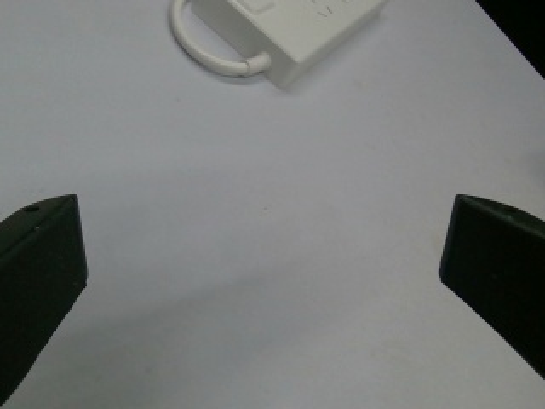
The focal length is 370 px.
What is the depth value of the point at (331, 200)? Approx. 22.6 cm
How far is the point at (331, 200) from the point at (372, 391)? Approx. 10.3 cm
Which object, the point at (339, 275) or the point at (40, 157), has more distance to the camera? The point at (339, 275)
